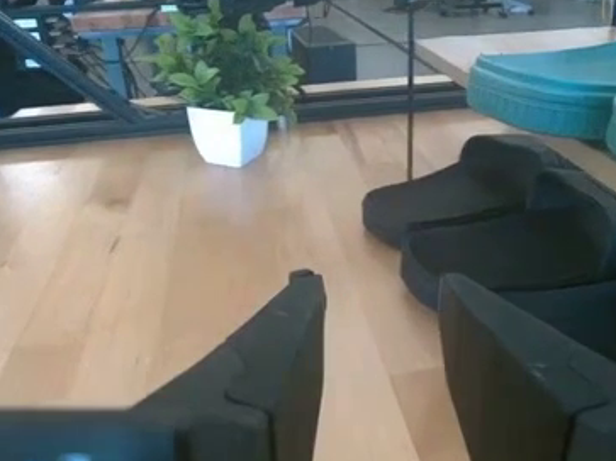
(1) how far in front of the tool tip is the green slide seen at (548, 90), along the approach
Solution: 5.8 in
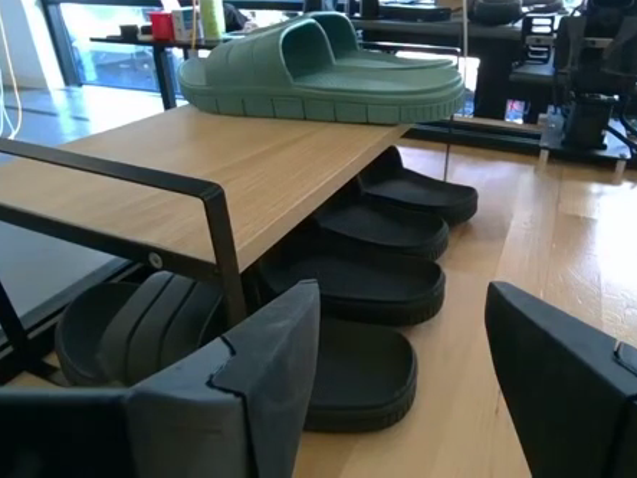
(2) how far in front of the tool tip is the green slide seen at (271, 75), along the approach
Solution: 11.2 in
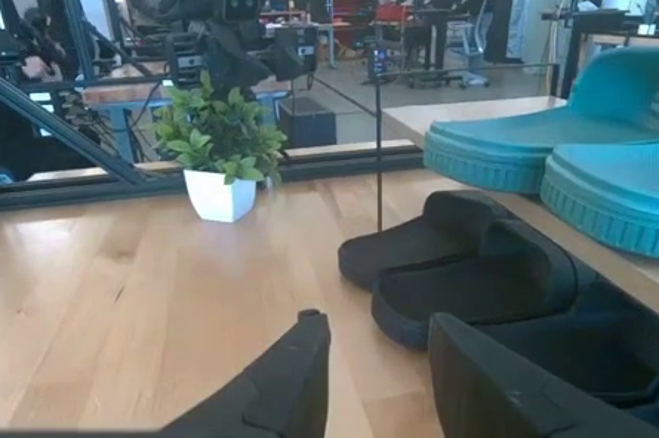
(3) how far in front of the tool tip is the green slide seen at (489, 153), along the approach
Solution: 5.9 in
